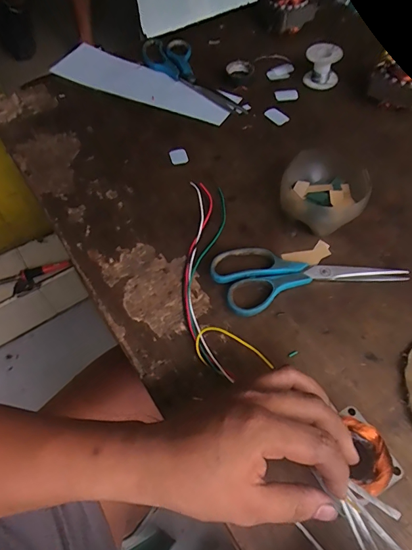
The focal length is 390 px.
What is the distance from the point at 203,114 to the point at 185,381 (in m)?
0.379

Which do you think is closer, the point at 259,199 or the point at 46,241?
the point at 259,199

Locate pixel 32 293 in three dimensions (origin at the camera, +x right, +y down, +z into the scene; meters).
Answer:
(-0.448, 0.047, 0.992)

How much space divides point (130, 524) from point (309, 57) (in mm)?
894

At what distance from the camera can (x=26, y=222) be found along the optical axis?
1.008m

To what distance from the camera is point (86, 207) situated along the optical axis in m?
0.471

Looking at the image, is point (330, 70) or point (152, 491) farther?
point (330, 70)

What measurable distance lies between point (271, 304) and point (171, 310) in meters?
0.102

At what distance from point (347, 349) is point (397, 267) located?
0.119 metres

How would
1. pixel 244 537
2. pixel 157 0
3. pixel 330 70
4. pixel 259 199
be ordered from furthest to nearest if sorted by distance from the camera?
pixel 157 0 > pixel 330 70 > pixel 259 199 > pixel 244 537

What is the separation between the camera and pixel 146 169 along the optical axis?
1.656 ft

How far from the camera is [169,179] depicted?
1.625 ft

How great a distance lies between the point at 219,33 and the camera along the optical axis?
2.193 feet

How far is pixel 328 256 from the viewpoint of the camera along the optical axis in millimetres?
425

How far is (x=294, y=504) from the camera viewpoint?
247 mm

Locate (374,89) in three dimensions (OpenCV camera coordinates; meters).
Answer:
(0.236, -0.259, 0.545)

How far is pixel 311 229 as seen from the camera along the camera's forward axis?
0.426 metres

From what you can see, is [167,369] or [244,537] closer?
[244,537]

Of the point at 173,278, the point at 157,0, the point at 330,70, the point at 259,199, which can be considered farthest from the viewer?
the point at 157,0

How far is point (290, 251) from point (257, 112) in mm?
242

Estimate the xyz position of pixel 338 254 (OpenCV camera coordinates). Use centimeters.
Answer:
(14.6, -2.2, 42.8)

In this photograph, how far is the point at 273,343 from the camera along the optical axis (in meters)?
0.371

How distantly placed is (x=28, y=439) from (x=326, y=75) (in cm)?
59.6
